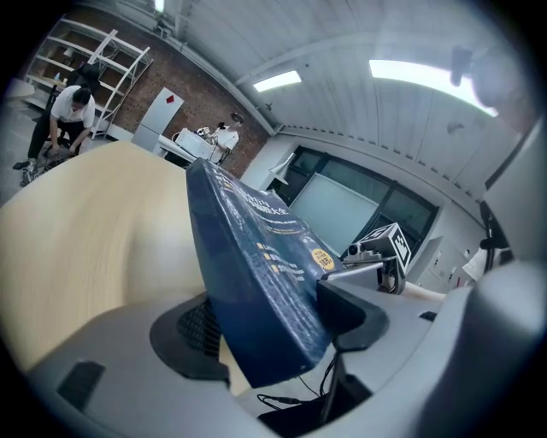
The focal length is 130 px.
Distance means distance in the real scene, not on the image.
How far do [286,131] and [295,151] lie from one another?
68.4 centimetres

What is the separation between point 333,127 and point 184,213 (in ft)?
9.99

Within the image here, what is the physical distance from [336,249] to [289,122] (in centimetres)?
339.6

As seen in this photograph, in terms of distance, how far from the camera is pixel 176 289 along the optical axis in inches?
6.25

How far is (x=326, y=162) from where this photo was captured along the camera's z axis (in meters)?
2.85

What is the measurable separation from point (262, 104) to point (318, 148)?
6.471ft

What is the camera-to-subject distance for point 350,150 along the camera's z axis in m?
2.10

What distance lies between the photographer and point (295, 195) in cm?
295.2

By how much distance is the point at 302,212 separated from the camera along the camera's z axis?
2809 millimetres

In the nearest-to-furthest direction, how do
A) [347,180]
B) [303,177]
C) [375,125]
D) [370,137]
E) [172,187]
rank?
[172,187] → [375,125] → [370,137] → [347,180] → [303,177]

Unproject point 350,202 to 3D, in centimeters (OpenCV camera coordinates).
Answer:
(152.6, -34.2, 224.6)

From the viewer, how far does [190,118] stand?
7.558ft

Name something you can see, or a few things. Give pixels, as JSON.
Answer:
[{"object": "blue book", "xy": [255, 265]}]

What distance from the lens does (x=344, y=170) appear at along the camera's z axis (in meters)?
2.55

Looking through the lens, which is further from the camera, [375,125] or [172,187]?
[375,125]

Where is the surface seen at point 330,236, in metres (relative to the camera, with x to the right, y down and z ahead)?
(1.125, 0.316, 2.333)

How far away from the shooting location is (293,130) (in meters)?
3.10

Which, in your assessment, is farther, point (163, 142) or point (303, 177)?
point (303, 177)
